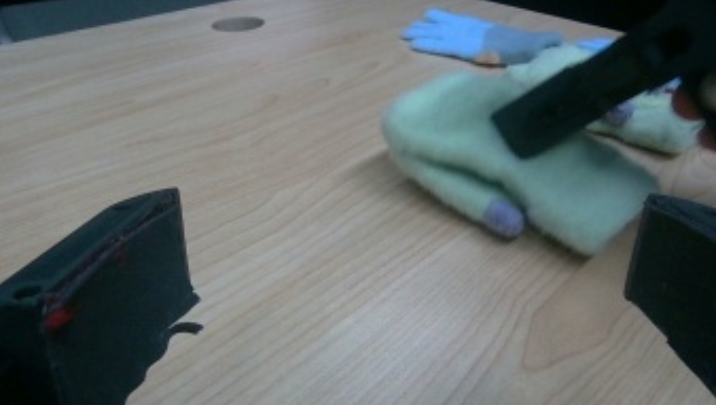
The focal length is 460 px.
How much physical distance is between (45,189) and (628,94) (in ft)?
0.82

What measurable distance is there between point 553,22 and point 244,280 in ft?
1.34

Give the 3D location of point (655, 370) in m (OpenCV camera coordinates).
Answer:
(0.094, 0.053, 0.144)

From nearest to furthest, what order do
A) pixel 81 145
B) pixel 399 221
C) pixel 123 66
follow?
pixel 399 221 → pixel 81 145 → pixel 123 66

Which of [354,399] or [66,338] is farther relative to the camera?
[354,399]

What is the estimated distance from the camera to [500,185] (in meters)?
0.19

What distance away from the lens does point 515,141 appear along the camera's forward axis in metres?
0.18

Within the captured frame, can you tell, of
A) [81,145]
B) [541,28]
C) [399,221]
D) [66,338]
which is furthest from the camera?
[541,28]

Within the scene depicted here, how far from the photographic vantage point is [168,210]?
0.289 ft

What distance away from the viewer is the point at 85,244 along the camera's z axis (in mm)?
72

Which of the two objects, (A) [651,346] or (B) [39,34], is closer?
(A) [651,346]

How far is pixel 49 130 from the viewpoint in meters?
0.27

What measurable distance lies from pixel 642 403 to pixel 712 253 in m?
0.09

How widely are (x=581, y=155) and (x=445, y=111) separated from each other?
0.06 metres

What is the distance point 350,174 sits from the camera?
0.23 m

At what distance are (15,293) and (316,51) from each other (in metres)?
0.34

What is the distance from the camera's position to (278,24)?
0.44 m

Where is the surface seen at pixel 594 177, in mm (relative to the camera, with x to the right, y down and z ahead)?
(95, -10, 183)

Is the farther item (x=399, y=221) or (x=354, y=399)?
(x=399, y=221)

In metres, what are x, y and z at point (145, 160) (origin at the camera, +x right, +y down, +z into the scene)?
(-0.112, -0.022, 0.243)

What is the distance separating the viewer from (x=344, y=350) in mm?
150

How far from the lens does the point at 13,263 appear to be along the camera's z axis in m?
0.18
